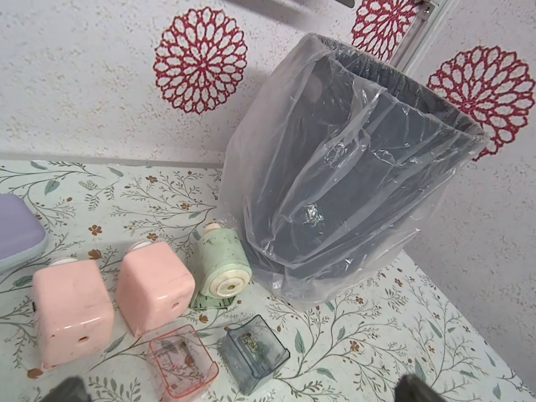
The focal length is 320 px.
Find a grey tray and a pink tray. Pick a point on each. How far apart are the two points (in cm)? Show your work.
Grey tray: pixel (254, 353), depth ≈ 37.0 cm
Pink tray: pixel (182, 364), depth ≈ 34.1 cm
Offset in the image plane ≈ 7.6 cm
Depth offset = 37.0 − 34.1 = 2.9 cm
Distance = √(offset in the image plane² + depth offset²) = √(7.6² + 2.9²) = 8.1 cm
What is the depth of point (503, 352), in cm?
60.5
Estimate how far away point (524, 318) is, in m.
0.580
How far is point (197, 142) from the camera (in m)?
0.633
